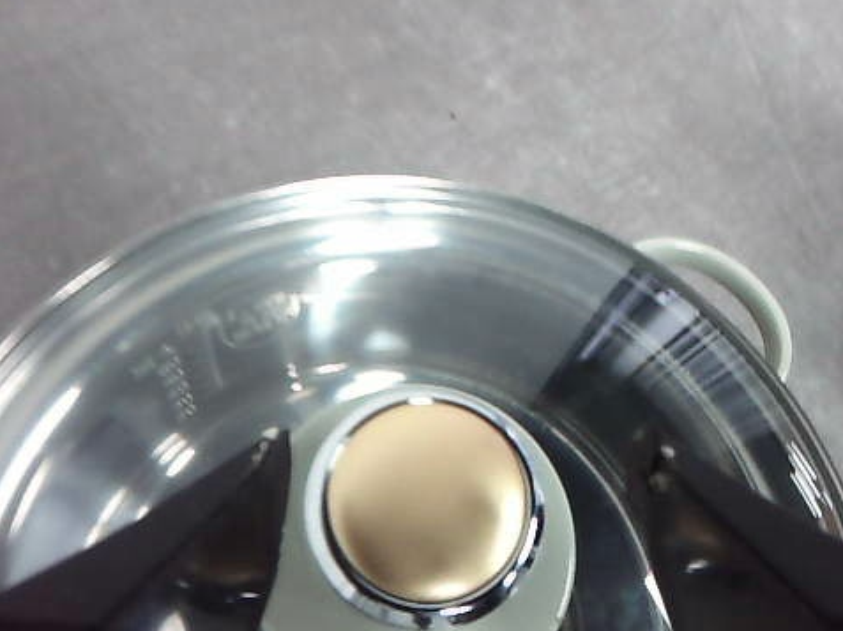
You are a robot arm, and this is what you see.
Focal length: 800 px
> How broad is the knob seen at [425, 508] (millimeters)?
roughly 38 millimeters
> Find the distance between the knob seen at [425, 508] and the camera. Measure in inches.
roughly 6 inches
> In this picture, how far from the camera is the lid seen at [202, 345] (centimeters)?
roughly 24 centimeters
